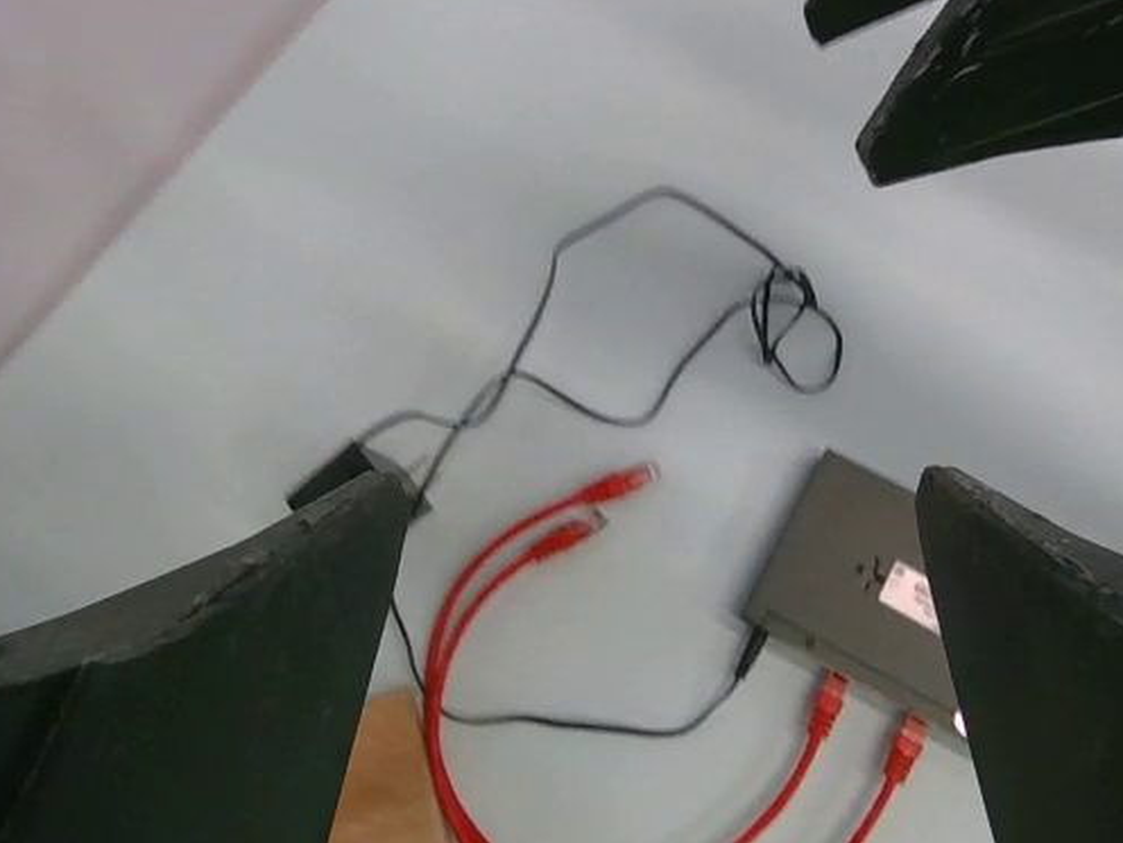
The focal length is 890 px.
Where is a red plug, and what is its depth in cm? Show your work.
Pixel: (911, 737)
Edges: (895, 783), (917, 717)
Size in pixels = √((917 - 895)² + (783 - 717)²) = 70 px
Physical size ≈ 3.3 cm
Depth = focal length × physical size / size in pixels = 890 × 3.3 / 70 = 42.0 cm
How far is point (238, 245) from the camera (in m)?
0.527
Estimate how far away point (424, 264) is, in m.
0.522
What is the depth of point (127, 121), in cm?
51.2
